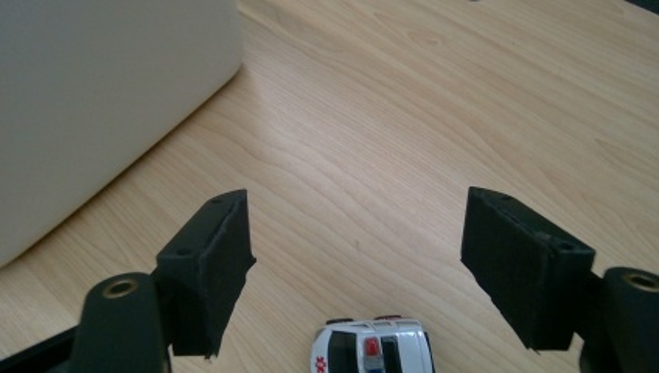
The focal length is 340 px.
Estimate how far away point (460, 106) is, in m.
0.28
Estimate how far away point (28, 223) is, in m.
0.19
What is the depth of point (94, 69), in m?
0.16
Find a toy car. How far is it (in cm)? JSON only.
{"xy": [381, 345], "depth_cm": 15.9}
